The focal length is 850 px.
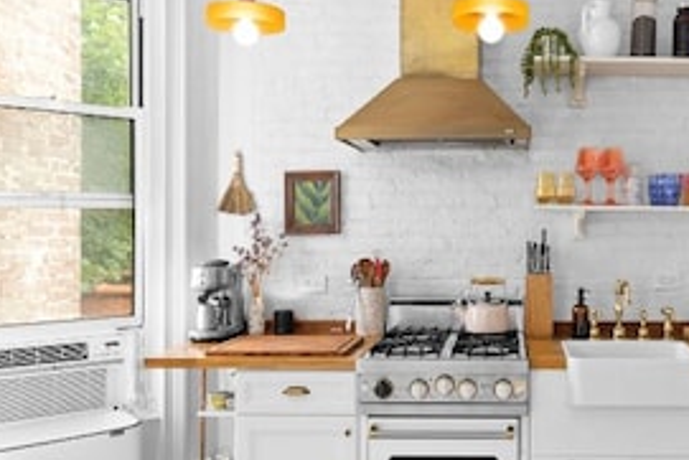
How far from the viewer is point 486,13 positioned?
108 inches

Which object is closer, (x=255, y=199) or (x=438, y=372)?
(x=438, y=372)

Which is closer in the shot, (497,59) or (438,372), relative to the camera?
(438,372)

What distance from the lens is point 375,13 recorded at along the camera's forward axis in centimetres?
405

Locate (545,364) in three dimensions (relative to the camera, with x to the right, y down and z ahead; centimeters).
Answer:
(76, 51, 313)

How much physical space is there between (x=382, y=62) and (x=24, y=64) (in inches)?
58.9

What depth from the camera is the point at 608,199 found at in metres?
3.71

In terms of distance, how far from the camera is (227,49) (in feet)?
13.7

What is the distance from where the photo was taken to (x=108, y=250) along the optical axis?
3977 mm

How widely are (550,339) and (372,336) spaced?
2.64 feet

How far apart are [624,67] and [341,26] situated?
1.34m

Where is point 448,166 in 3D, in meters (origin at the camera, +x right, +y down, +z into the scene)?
(0.50, -0.30, 3.97)

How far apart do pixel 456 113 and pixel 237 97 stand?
124 centimetres

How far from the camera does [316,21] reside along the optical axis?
4.10 metres

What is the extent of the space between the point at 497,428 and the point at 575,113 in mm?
1560

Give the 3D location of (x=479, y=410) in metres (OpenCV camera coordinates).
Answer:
(0.52, 0.69, 3.17)

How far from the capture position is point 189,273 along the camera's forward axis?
4.05 meters

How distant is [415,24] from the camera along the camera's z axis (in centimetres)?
365

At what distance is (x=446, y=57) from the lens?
3.61m

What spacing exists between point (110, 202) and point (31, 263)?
15.8 inches

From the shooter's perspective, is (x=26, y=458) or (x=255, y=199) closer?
(x=26, y=458)
